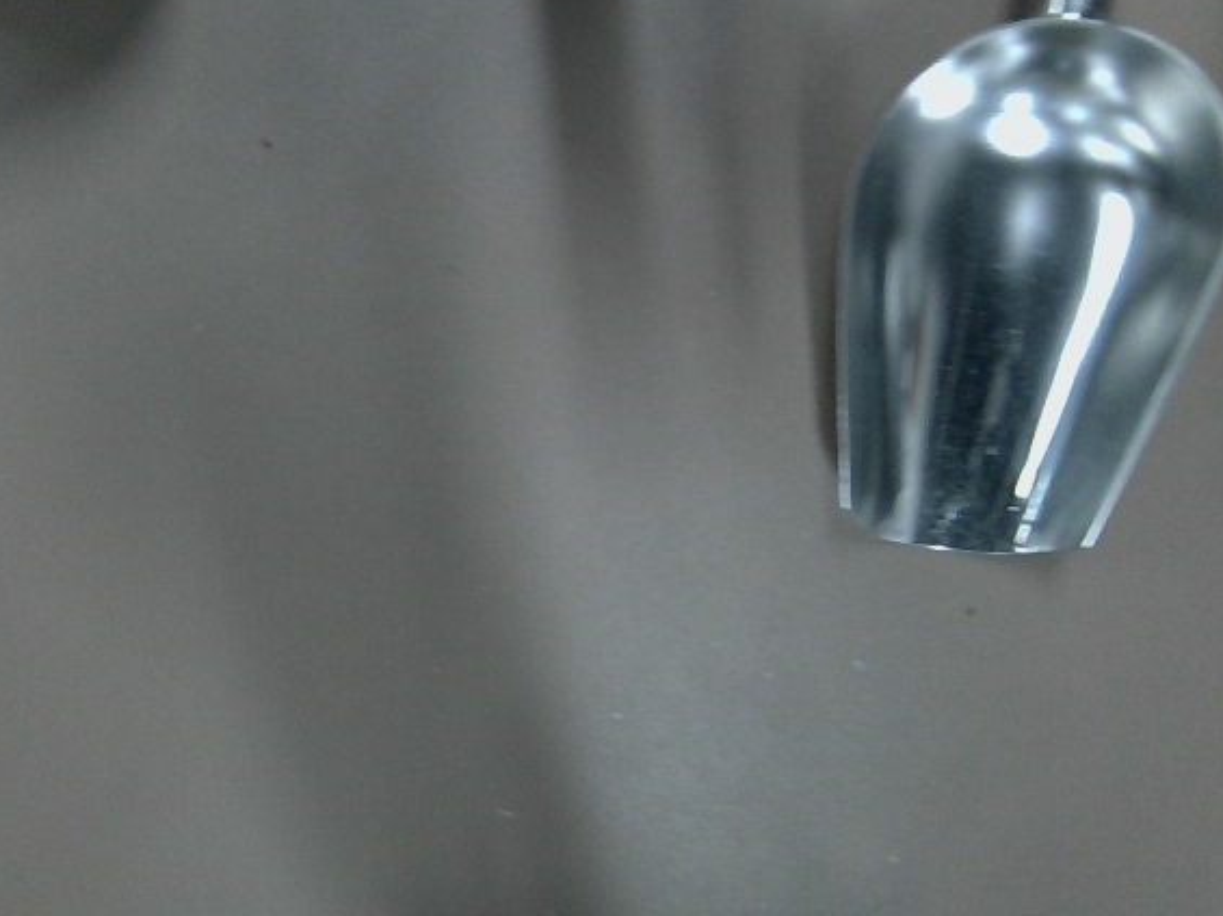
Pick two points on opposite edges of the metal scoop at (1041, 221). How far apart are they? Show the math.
Physical span ~ 14.4 cm
Edge pixels: (892, 538), (1131, 31)
Span in the image = sqrt((1131 - 892)**2 + (538 - 31)**2) = 561 px
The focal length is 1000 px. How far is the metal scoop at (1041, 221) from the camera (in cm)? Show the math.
Distance = focal length * physical span / span in the image = 1000 * 14.4 / 561 = 25.7 cm
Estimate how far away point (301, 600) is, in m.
0.309
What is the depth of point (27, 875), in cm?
32.0
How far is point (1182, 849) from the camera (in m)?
0.311
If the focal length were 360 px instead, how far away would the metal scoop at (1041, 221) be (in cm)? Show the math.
Distance = focal length * physical span / span in the image = 360 * 14.4 / 561 = 9.2 cm
